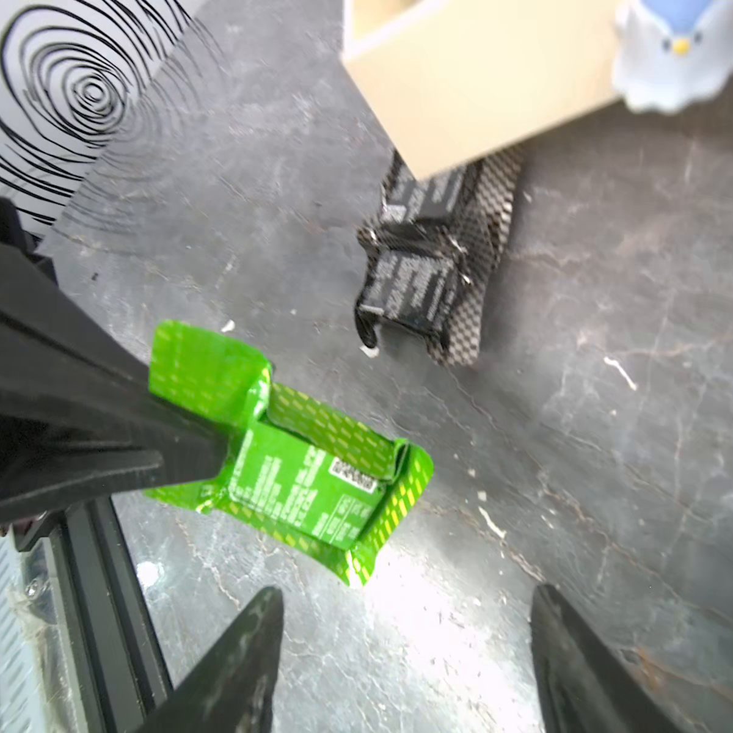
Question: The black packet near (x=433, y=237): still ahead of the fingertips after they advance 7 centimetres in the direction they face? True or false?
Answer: True

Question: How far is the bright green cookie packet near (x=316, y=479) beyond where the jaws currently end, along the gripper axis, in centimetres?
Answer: 2.9 centimetres

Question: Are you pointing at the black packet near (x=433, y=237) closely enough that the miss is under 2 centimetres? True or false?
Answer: False

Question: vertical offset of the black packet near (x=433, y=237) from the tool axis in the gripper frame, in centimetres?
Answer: Up: 5.1 centimetres

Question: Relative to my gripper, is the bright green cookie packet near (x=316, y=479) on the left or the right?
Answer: Left

